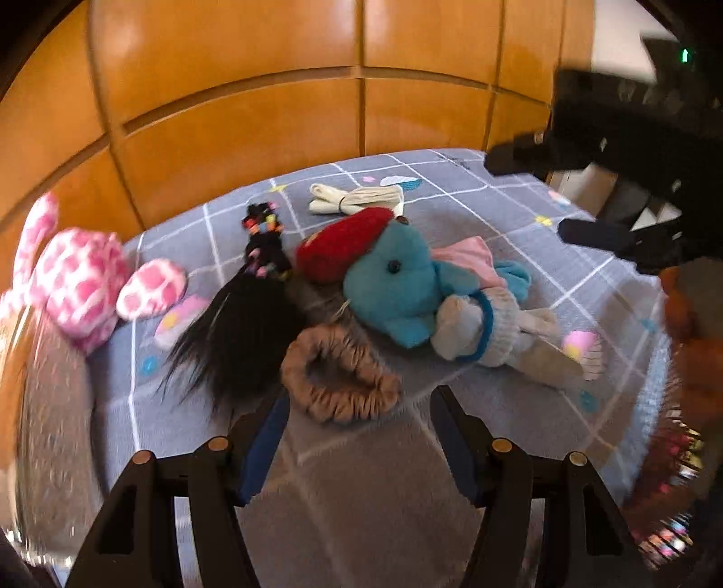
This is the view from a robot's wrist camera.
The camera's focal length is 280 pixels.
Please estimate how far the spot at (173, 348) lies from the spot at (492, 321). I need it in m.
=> 0.234 metres
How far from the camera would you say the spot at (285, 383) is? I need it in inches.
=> 6.2 inches
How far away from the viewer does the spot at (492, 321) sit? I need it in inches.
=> 6.0 inches
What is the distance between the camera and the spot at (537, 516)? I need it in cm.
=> 11.0 centimetres
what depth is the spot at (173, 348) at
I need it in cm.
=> 18.9 centimetres
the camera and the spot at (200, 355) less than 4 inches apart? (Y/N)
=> N
